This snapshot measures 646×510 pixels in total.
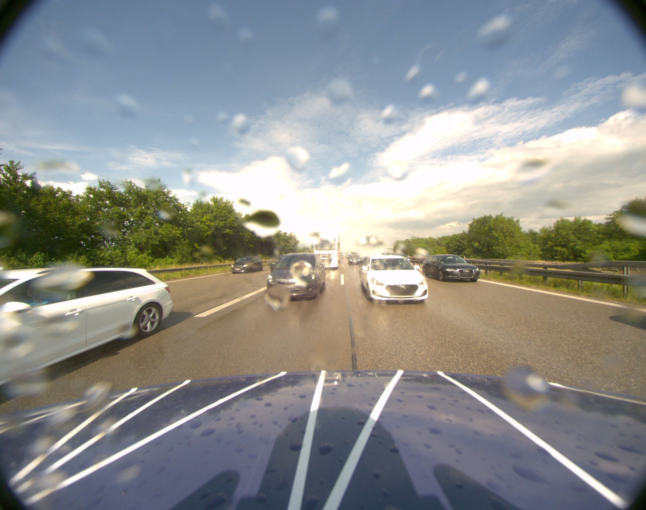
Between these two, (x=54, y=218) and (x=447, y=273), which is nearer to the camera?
(x=447, y=273)

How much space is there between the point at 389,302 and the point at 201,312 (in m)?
5.65

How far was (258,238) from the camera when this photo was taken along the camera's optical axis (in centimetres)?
4256

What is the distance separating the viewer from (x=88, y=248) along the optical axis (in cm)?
1778

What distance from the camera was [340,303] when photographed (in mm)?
7691

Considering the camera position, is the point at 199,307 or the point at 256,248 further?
the point at 256,248

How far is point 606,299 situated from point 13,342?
13213 mm

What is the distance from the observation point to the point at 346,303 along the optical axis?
7.82 metres

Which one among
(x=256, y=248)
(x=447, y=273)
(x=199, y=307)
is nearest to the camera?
(x=199, y=307)

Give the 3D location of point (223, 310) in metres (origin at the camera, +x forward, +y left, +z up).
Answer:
(6.97, 3.10, -1.64)

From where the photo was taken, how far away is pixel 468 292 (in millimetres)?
9208

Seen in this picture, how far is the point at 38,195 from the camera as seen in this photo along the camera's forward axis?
1576cm

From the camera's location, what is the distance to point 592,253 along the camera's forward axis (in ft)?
98.9

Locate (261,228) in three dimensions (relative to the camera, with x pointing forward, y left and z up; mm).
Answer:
(45856, 12623, 5879)

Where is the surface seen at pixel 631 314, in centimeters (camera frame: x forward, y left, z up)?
(433, -587, -109)

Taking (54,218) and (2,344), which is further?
(54,218)

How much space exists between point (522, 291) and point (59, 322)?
13046 mm

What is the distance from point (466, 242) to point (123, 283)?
70.6 m

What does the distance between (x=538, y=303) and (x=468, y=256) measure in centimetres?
6124

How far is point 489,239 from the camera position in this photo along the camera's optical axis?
5458 centimetres

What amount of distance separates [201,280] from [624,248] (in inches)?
1853

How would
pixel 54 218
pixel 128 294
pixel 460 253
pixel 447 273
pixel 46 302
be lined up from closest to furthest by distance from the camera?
pixel 46 302 → pixel 128 294 → pixel 447 273 → pixel 54 218 → pixel 460 253

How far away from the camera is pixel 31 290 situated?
2932 mm
